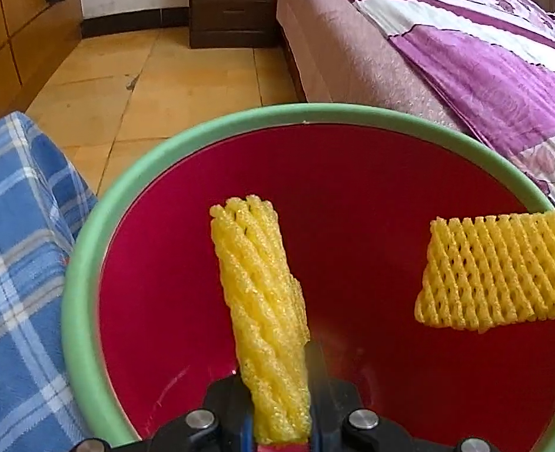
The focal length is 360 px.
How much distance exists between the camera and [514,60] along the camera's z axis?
2.004ft

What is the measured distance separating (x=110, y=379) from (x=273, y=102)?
1291 mm

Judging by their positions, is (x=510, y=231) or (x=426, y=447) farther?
(x=510, y=231)

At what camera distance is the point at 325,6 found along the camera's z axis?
2.876 feet

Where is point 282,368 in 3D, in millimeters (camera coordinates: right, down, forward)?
(1, 35, 86)

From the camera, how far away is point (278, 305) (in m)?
0.096

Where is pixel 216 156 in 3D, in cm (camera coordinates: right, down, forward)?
(-3.5, -4.1, 20.6)

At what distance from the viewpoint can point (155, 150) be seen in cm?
17.6

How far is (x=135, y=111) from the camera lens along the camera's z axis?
1204 mm

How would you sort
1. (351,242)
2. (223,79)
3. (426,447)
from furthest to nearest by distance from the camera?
(223,79), (351,242), (426,447)

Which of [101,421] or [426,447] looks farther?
[101,421]

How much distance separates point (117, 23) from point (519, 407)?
219.4cm

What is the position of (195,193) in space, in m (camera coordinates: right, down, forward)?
(-0.047, -0.019, 0.204)

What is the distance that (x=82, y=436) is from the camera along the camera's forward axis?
0.110 m

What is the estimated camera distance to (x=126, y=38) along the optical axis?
5.422 ft

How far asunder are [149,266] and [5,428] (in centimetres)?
11.2

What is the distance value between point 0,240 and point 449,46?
70.7 cm

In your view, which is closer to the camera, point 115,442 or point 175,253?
point 115,442

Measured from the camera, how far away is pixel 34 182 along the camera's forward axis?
0.653 ft

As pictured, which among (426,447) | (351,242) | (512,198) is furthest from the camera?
(351,242)

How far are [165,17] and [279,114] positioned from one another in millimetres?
1932

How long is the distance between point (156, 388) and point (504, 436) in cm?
17.3

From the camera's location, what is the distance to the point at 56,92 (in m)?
1.285
